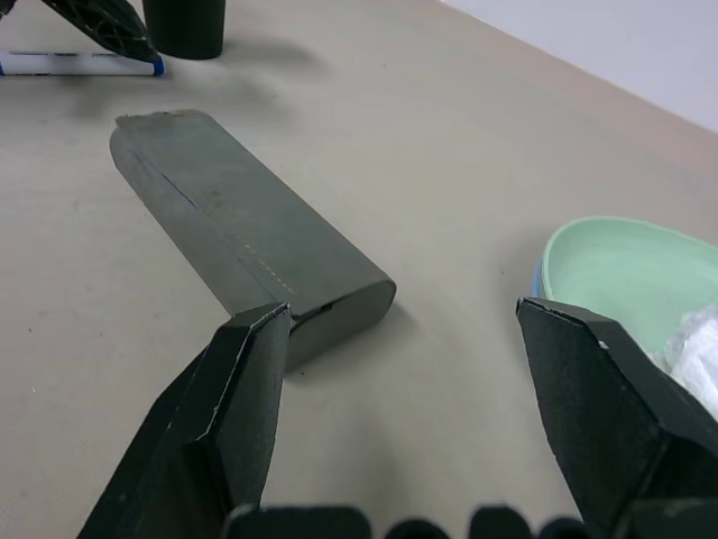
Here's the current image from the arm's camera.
depth at the point at [111, 400]: 5.5 inches
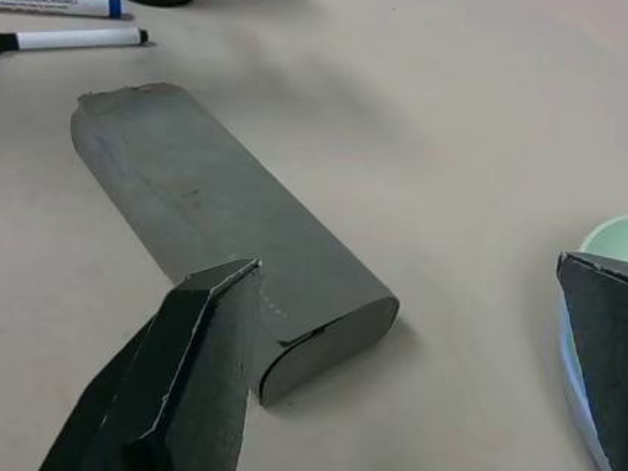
depth at the point at [611, 436]: 3.2 inches
